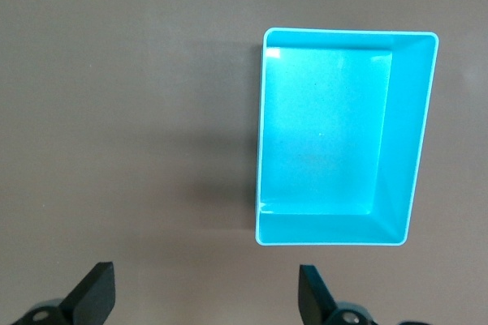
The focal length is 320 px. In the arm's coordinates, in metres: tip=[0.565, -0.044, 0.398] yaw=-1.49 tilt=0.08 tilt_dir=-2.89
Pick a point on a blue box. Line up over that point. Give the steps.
Blue box: pixel (411, 133)
Spot straight below the gripper: (218, 148)
Offset right in the picture ≈ 0.293 m
Offset up in the picture ≈ 0.031 m
Picture right, in the arm's axes = (cos(yaw), sin(yaw)) = (cos(-1.49), sin(-1.49)) = (0.081, -0.997)
Picture up, in the arm's axes = (-sin(yaw), cos(yaw)) = (0.997, 0.081)
Move = offset right × picture right + offset up × picture up = 0.293 × (0.081, -0.997) + 0.031 × (0.997, 0.081) = (0.055, -0.290) m
Goal = tip + move = (0.565, -0.044) + (0.055, -0.290) = (0.620, -0.334) m
Length of the move = √(0.055² + (-0.290)²) = 0.295 m
Lined up to begin with (within 0.02 m)? 0.295 ≥ 0.02, so no
